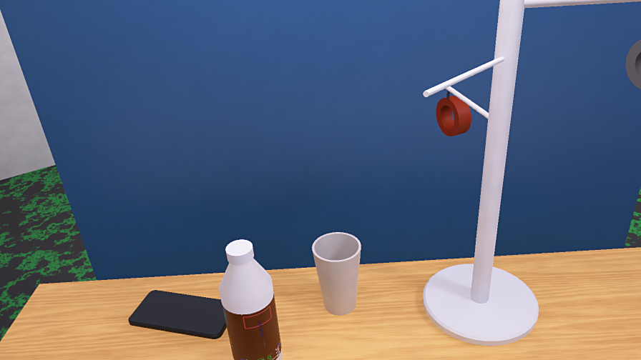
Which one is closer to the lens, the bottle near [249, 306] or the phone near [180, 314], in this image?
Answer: the bottle
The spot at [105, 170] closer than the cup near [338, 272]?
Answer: no
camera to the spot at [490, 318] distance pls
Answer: 68.7 centimetres
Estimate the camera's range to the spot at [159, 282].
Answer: 81.7 centimetres
